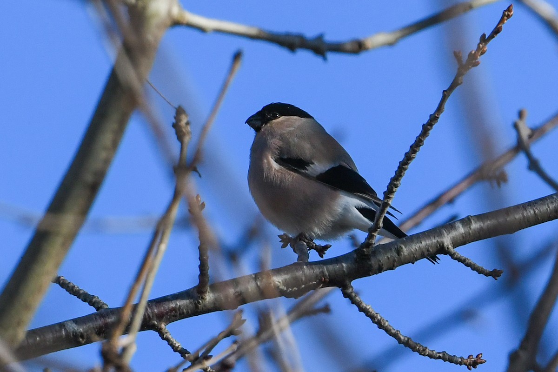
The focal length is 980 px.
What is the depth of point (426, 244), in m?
0.46
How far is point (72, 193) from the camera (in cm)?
32.1
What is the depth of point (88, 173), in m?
0.32
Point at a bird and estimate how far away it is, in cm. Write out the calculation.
Position in the image: (309, 179)
Endpoints: (249, 117), (433, 261)
Apparent span = √((433 − 249)² + (261 − 117)²) = 234 px
Physical span ≈ 14.8 cm
Distance from the camera = focal length × physical span ÷ apparent span = 980 × 14.8 ÷ 234 = 62.0 cm
